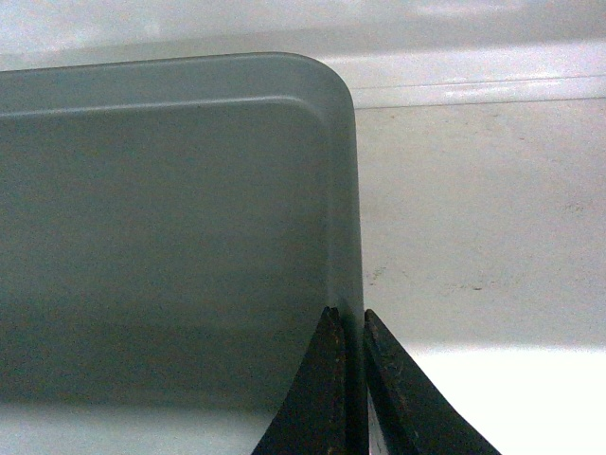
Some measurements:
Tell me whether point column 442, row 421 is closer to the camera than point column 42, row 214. Yes.
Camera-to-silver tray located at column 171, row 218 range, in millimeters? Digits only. 128
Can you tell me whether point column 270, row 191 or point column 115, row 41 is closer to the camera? point column 270, row 191
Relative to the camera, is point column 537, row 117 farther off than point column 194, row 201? Yes.
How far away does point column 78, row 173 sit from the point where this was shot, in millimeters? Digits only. 142
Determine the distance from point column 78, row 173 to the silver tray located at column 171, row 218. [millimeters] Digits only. 47
